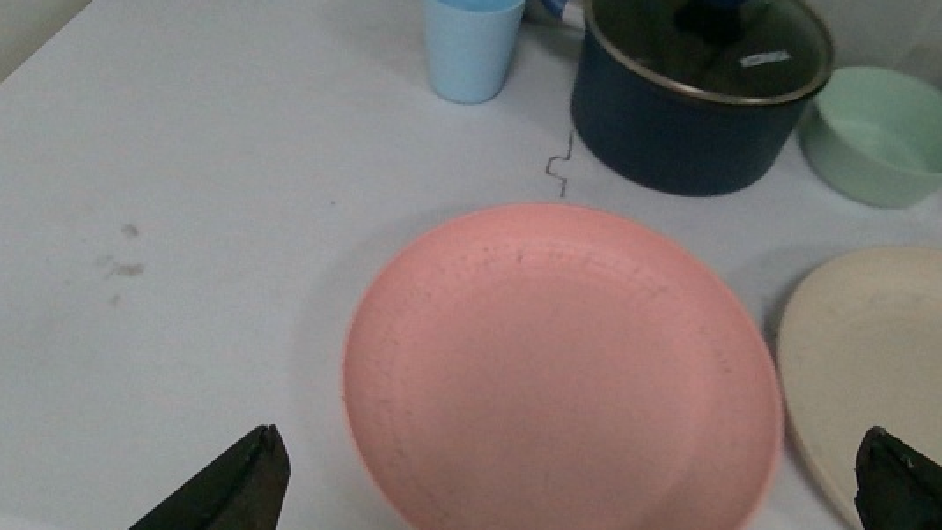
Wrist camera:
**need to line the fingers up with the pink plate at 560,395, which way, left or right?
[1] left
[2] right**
[2] right

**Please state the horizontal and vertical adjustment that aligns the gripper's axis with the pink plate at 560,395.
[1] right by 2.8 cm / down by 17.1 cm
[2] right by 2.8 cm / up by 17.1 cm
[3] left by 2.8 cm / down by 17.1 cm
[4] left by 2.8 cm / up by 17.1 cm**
[1] right by 2.8 cm / down by 17.1 cm

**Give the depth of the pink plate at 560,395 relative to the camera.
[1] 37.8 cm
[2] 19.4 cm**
[1] 37.8 cm

